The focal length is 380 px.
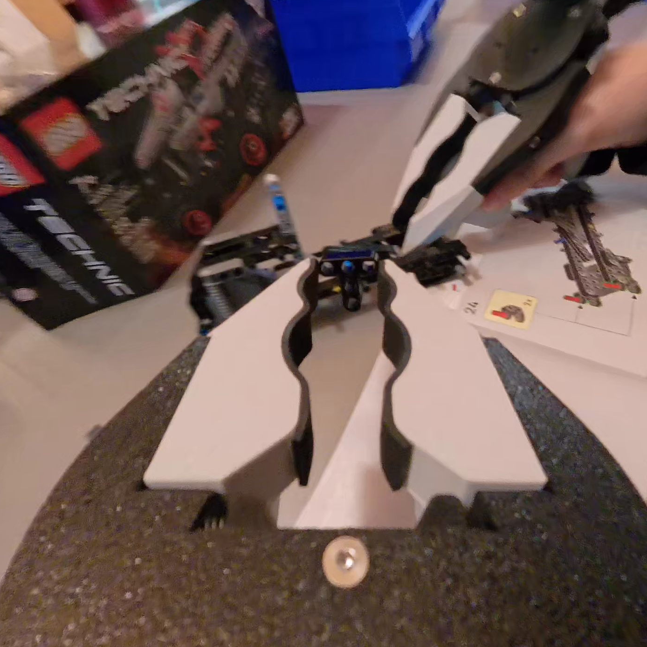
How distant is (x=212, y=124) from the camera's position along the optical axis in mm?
309

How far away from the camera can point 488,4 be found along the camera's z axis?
20.98 inches

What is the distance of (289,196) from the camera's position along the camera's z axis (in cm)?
34.5

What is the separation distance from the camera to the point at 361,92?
440 millimetres

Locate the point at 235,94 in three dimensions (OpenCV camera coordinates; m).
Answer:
(-0.075, -0.201, 0.322)

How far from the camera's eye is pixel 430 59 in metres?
0.453

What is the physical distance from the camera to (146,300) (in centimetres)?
30.4

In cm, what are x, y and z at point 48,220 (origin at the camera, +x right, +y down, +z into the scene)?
(-17.0, -6.6, 24.4)

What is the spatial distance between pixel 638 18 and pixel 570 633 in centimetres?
64.4

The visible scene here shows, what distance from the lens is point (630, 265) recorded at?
0.707 feet

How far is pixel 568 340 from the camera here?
197 millimetres

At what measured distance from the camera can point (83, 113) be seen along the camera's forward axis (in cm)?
22.8

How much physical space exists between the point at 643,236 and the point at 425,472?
0.848 feet

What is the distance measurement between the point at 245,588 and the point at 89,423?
240mm

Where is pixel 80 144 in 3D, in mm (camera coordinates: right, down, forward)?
(-145, -109, 231)
